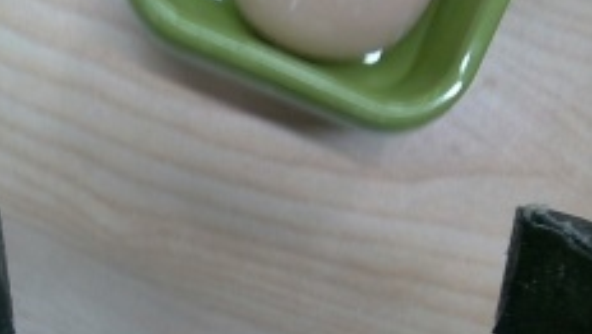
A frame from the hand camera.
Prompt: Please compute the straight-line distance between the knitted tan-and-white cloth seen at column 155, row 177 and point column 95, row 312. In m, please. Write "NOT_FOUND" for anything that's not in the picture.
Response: NOT_FOUND

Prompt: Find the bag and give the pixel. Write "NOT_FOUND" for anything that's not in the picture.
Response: NOT_FOUND

